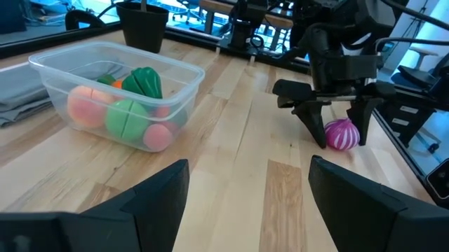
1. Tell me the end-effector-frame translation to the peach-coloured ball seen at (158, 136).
Left by 0.089 m / down by 0.042 m / forward by 0.144 m
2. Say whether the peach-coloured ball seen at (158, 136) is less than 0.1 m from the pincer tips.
No
